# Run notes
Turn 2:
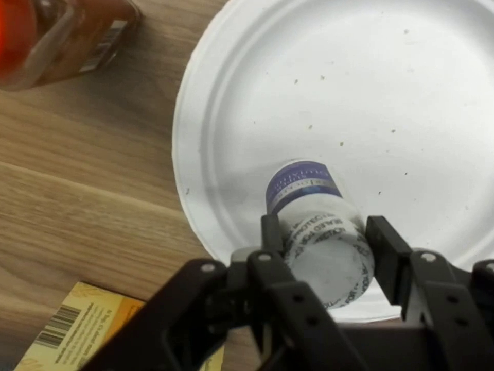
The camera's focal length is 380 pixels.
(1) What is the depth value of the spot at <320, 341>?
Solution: about 80 millimetres
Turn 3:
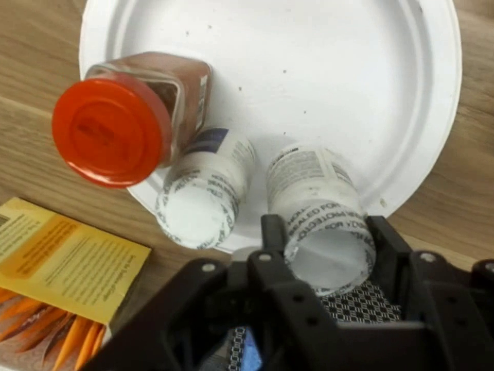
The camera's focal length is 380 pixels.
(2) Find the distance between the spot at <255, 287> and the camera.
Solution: about 113 millimetres
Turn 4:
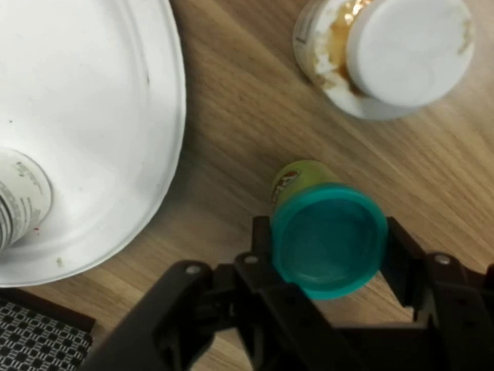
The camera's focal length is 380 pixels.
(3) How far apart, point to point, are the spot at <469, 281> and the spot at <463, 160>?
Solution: about 100 millimetres
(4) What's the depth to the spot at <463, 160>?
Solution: about 195 millimetres
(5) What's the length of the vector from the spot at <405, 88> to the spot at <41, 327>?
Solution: about 229 millimetres
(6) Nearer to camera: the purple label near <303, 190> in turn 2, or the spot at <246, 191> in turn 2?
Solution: the purple label near <303, 190> in turn 2
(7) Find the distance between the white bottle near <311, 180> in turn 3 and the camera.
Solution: about 171 millimetres
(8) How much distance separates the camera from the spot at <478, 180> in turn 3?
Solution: about 248 millimetres
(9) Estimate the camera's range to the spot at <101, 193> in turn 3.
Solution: about 285 millimetres
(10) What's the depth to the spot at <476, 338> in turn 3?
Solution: about 81 millimetres
